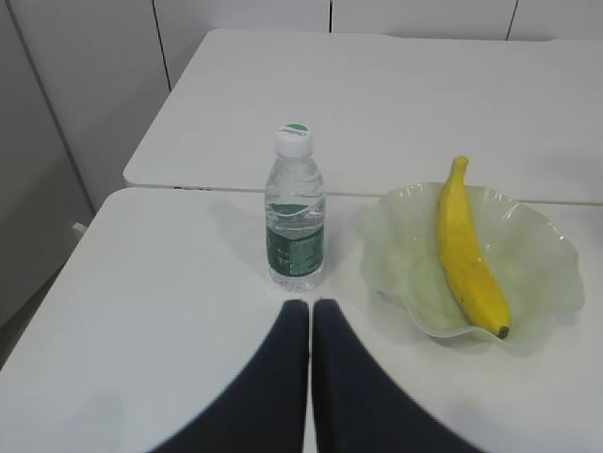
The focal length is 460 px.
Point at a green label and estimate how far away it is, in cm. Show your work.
Location: (292, 257)
Edges: (268, 253), (322, 251)
Size in pixels = √((322 − 268)² + (253 − 251)²) = 54 px
Physical size ≈ 5.3 cm
Distance from the camera = focal length × physical size ÷ size in pixels = 460 × 5.3 ÷ 54 = 45.1 cm
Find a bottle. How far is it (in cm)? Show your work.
Location: (296, 198)
Edges: (265, 207), (324, 207)
Size in pixels = 324 − 265 = 59 px
Physical size ≈ 5.4 cm
Distance from the camera = focal length × physical size ÷ size in pixels = 460 × 5.4 ÷ 59 = 42.1 cm
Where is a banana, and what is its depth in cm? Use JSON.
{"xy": [472, 282], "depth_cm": 44.2}
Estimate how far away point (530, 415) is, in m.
0.382
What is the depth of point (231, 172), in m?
0.648
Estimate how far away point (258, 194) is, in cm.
60.6
